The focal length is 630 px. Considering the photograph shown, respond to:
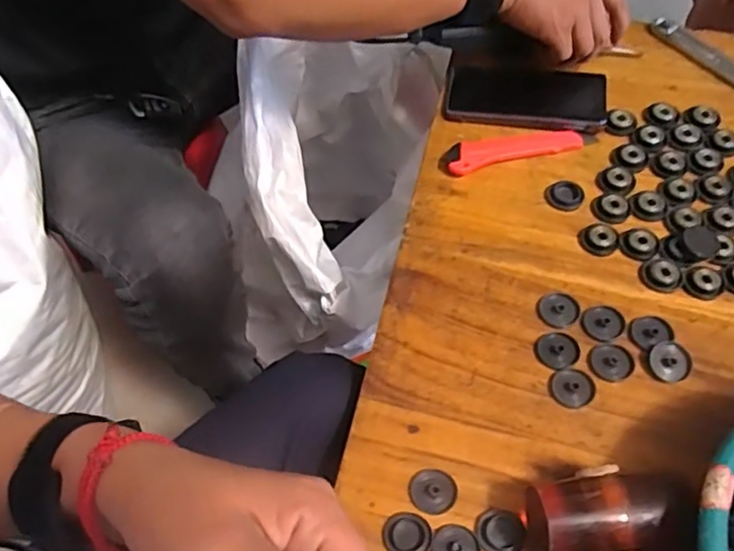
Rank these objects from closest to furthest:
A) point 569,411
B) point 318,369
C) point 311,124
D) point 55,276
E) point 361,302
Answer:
point 569,411, point 318,369, point 55,276, point 361,302, point 311,124

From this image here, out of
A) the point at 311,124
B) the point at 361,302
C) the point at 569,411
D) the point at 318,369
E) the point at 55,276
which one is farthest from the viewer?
the point at 311,124

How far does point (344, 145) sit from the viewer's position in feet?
3.444

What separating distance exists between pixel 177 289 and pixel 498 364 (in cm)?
28.9

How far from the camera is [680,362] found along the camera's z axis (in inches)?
19.92

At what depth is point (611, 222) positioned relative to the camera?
59.6 cm

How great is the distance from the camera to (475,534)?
435 mm

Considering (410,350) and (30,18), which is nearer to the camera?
(410,350)

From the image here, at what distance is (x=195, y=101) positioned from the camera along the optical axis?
2.881 ft

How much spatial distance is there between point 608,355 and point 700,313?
0.095 m

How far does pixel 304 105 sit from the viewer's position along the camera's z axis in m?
0.918

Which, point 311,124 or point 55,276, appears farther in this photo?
point 311,124

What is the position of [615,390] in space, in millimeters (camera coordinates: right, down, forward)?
(199, 94, 502)

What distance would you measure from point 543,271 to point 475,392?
0.455 feet

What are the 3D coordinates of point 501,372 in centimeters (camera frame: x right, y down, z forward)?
(11.0, 8.2, 51.3)

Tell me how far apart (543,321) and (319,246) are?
11.94 inches

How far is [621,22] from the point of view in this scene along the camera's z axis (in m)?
0.685

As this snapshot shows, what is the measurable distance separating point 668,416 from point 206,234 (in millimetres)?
415

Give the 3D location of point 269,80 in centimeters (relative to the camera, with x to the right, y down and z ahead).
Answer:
(-11.4, -22.0, 74.6)

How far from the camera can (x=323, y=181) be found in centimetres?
111.9

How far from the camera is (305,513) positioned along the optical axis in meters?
0.215

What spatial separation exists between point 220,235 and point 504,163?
288mm
